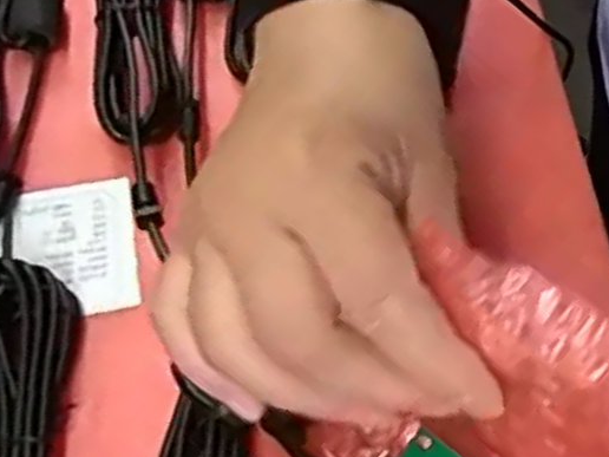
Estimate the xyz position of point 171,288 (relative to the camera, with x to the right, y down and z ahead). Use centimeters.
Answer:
(-3.6, 1.6, 27.5)

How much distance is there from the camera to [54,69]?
0.46 m

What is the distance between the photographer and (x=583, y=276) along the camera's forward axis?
38.8 centimetres

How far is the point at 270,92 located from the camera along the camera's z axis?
26.9 cm

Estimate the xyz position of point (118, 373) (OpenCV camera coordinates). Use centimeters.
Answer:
(-7.2, 5.7, 39.9)

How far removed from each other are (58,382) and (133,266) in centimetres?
5.5

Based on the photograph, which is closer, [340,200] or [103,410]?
[340,200]

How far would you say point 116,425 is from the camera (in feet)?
1.29

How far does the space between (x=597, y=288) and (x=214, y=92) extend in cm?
19.7

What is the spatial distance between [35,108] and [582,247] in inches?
9.88

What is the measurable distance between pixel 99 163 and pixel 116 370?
95 millimetres

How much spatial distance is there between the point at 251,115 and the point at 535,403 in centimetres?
11.0

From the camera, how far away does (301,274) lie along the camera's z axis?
240 mm

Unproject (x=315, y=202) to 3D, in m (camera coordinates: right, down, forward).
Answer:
(0.003, -0.006, 0.235)

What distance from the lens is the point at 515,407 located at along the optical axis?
0.822 ft

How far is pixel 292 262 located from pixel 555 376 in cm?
7.5

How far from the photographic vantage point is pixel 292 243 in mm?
240

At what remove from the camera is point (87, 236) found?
0.42m

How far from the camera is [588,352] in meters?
0.24
